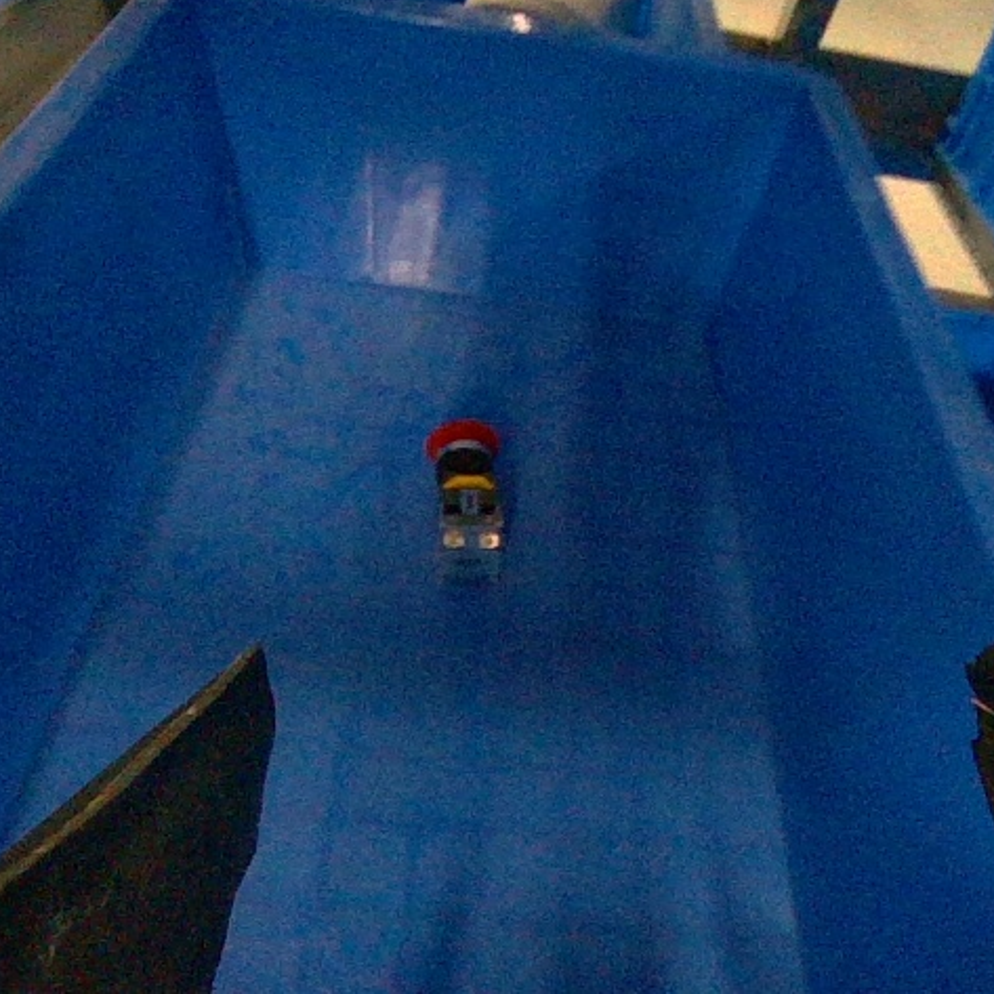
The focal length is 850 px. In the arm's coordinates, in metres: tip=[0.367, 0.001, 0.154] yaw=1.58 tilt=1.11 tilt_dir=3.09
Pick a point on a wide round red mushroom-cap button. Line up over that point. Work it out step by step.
Wide round red mushroom-cap button: at (454, 431)
Where the gripper would land: (487, 947)
Gap right in the picture: about -0.022 m
Gap up in the picture: about 0.242 m
Picture right, in the arm's axes = (cos(yaw), sin(yaw)) = (cos(1.58), sin(1.58)) = (-0.009, 1.000)
Picture up, in the arm's axes = (-sin(yaw), cos(yaw)) = (-1.000, -0.009)
Move = gap right * picture right + gap up * picture up = -0.022 * (-0.009, 1.000) + 0.242 * (-1.000, -0.009) = (-0.242, -0.024) m
Goal = tip + move = (0.367, 0.001) + (-0.242, -0.024) = (0.125, -0.023) m
Length of the move = sqrt((-0.242)^2 + (-0.024)^2) = 0.243 m
Lined up to begin with (within 0.02 m)? 0.243 >= 0.02, so no
